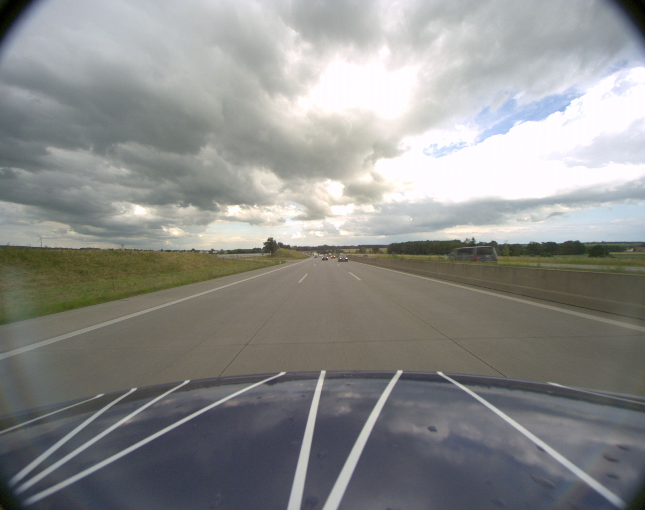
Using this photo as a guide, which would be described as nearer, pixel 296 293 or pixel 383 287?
pixel 296 293

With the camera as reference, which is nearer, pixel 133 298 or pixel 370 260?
pixel 133 298

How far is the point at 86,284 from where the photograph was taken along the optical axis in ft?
79.9

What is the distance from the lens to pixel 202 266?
51.3m

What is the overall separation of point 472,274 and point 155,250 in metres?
55.6

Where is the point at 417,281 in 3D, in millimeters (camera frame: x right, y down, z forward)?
(5121, 1316, 12364)

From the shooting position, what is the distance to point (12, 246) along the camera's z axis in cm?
2450

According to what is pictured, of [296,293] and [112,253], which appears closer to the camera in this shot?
[296,293]

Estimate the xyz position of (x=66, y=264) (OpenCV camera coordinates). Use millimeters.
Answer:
(-30780, 857, 27068)

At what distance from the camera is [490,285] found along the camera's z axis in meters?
8.81

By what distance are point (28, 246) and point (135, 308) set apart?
109 feet

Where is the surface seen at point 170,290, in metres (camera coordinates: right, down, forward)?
(-8.08, 1.73, 11.90)

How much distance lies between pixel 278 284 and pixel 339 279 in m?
4.04

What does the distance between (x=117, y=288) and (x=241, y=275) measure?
39.3ft

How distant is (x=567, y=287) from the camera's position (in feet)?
20.1

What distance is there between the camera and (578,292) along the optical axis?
5.82 meters

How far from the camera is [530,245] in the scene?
45.3 ft

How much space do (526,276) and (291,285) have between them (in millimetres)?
9846

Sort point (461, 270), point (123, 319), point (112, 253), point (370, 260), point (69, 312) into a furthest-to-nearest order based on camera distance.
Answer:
point (112, 253)
point (370, 260)
point (461, 270)
point (69, 312)
point (123, 319)

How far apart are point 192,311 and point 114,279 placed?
3141 cm

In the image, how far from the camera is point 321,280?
1420 cm

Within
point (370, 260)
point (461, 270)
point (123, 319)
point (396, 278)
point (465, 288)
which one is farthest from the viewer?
point (370, 260)

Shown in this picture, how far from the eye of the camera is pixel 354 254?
5891 centimetres
